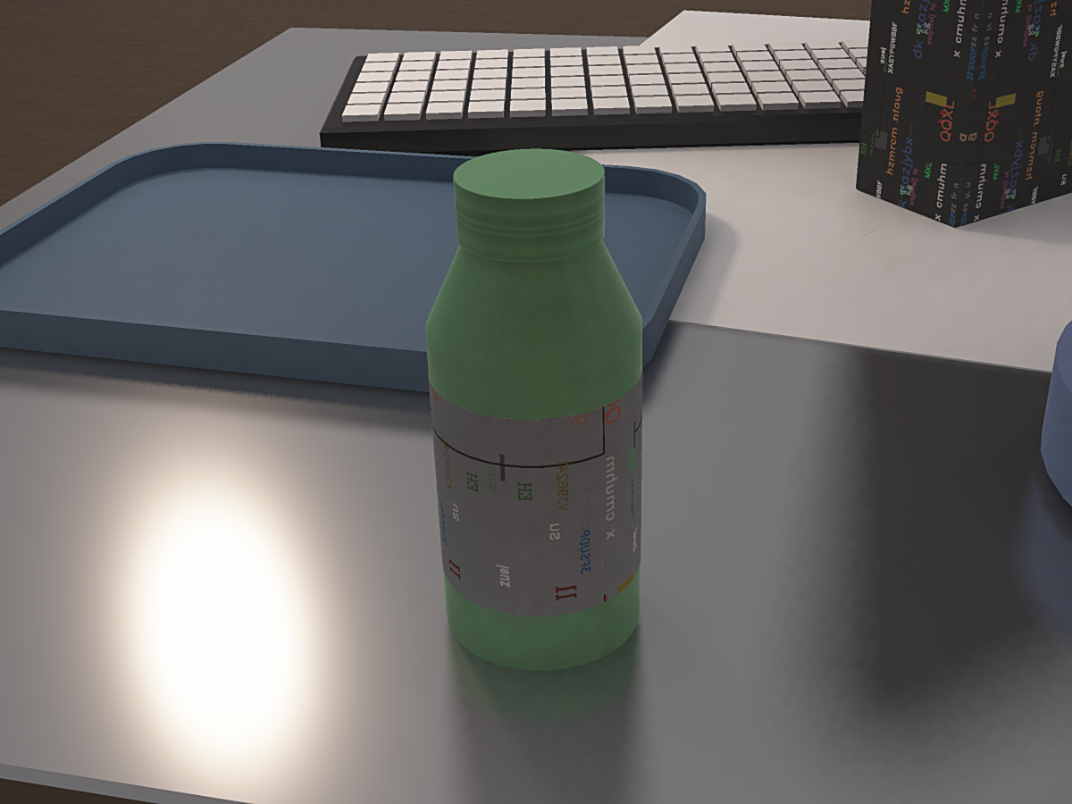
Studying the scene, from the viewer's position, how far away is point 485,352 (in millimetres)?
269

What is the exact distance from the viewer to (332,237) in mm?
526

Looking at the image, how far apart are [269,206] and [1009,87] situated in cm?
29.0

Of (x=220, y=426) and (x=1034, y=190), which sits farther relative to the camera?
(x=1034, y=190)

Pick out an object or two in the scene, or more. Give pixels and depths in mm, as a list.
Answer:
- keyboard (601, 98): 631 mm
- tray (289, 259): 507 mm

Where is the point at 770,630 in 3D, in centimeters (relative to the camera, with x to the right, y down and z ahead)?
(5.3, 5.2, 31.2)

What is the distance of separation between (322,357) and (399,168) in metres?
0.180

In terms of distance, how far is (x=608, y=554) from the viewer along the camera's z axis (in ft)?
0.964

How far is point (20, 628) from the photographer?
321 millimetres

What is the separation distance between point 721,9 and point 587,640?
13.638 feet

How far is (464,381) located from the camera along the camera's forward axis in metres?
0.273

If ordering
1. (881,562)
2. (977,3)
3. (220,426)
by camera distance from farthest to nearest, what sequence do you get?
(977,3) → (220,426) → (881,562)

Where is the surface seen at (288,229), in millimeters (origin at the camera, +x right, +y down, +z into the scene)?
(-97, -67, 535)

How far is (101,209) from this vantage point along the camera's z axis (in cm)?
56.1

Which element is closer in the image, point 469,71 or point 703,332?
point 703,332

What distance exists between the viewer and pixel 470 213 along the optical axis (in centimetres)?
26.5

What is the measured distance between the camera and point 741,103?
0.619 m

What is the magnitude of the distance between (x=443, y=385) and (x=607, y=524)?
0.152 ft
